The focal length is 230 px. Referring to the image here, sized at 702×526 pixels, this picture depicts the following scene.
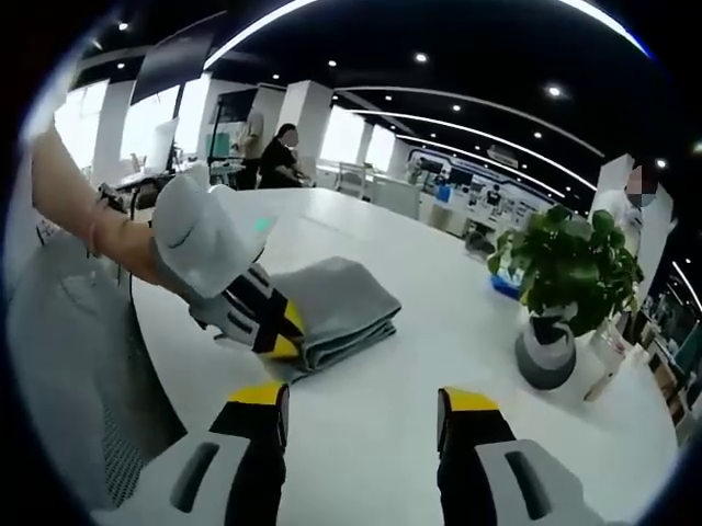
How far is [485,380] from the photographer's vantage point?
27.7 centimetres

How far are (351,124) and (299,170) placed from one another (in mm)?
3680

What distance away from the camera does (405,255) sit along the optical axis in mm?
660

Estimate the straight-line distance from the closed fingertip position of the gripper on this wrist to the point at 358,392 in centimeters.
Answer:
12.6

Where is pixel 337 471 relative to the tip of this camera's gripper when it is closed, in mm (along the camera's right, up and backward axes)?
(-30, -111, -18)

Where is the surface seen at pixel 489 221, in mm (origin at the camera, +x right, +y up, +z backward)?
(1791, 766, -2768)

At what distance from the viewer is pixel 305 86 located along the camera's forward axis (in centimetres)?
308.5

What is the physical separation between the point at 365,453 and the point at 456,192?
3586mm

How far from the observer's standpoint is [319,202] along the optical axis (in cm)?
107.0

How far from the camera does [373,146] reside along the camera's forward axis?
5418 mm

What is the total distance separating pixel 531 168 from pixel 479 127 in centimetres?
170.8

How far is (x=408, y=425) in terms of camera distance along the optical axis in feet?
0.665

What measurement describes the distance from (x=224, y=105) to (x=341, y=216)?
1861 mm

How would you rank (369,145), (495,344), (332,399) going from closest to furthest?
(332,399), (495,344), (369,145)

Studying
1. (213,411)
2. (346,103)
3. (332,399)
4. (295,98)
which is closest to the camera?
(213,411)

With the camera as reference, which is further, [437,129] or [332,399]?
[437,129]

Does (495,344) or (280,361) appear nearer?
(280,361)

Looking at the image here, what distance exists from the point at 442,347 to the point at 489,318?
196mm

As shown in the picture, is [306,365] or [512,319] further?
[512,319]

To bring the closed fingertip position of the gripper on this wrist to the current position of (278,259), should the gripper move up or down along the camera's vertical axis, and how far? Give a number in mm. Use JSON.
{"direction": "up", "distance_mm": 93}

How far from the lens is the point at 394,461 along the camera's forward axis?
0.163 meters

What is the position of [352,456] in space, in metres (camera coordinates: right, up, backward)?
(-0.006, -0.161, -0.162)

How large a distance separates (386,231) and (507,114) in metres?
4.445

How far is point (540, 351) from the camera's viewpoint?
0.280m

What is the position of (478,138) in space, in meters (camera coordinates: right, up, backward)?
(2.970, 3.468, -4.453)

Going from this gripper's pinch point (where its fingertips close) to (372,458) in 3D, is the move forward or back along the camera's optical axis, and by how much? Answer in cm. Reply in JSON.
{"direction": "forward", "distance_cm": 3.6}

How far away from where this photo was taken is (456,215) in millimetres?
3156
